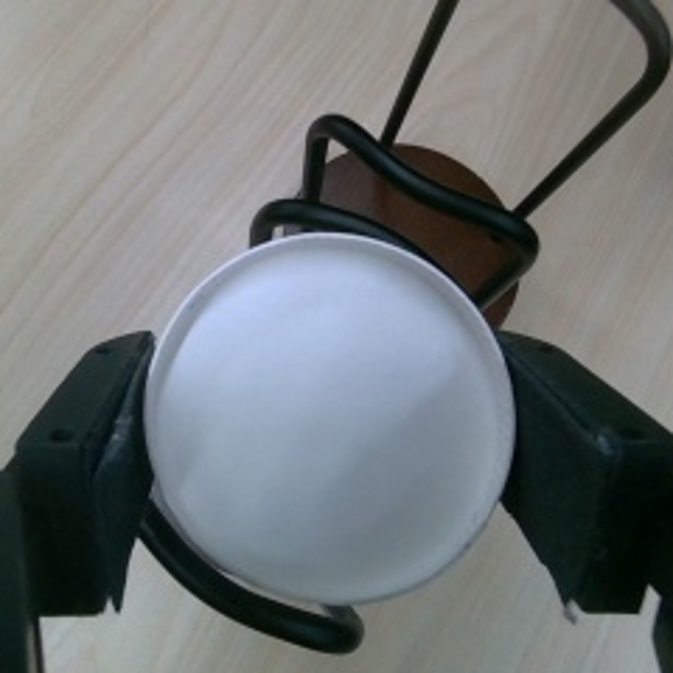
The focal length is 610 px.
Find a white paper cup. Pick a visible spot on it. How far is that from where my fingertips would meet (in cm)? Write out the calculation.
Where the fingertips would meet: pixel (316, 371), depth: about 11.2 cm
White paper cup: pixel (329, 393), depth: about 8.5 cm
Forward = object depth - fingertip depth = 8.5 - 11.2 = -2.7 cm
Right of the fingertips: about -0.1 cm
Down from the fingertips: about 0.2 cm
Distance = sqrt(forward^2 + right^2 + down^2) = sqrt((-2.7)^2 + (-0.1)^2 + 0.2^2) = 2.7 cm
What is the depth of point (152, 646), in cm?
23.5
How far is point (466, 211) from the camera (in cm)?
14.7
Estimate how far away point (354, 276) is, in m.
0.086
